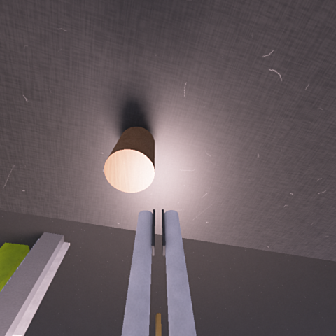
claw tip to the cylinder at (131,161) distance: 7.5 cm
